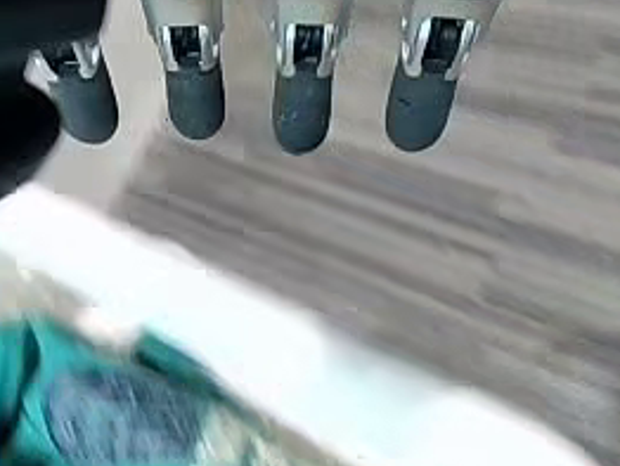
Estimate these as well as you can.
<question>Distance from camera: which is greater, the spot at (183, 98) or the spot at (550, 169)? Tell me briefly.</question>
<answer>The spot at (550, 169) sits farther back.</answer>
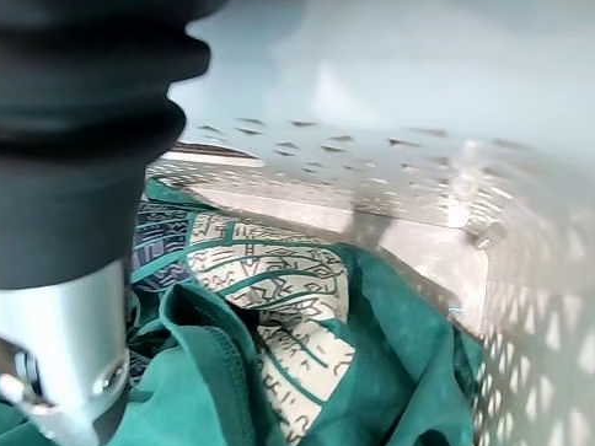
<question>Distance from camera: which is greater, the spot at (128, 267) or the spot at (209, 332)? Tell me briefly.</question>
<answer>The spot at (209, 332) sits farther back.</answer>
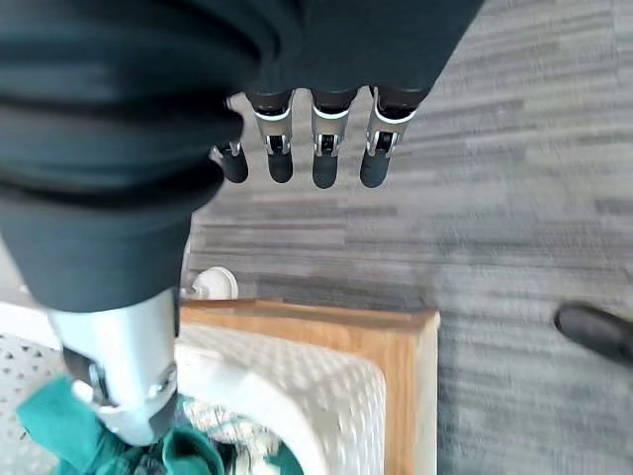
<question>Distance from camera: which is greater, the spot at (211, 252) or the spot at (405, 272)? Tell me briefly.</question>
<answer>The spot at (211, 252) sits farther back.</answer>
